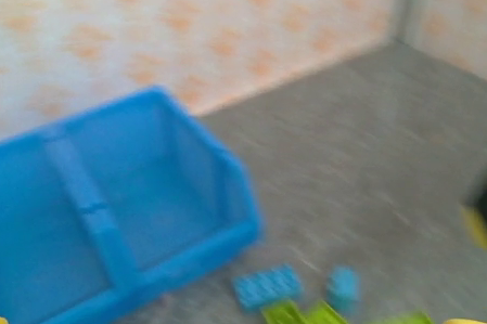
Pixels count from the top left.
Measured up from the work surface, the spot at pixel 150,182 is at 0 cm.
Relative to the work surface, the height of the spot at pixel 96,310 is 5 cm.
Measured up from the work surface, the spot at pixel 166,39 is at 13 cm.
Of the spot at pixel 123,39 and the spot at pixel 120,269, the spot at pixel 123,39 is higher.
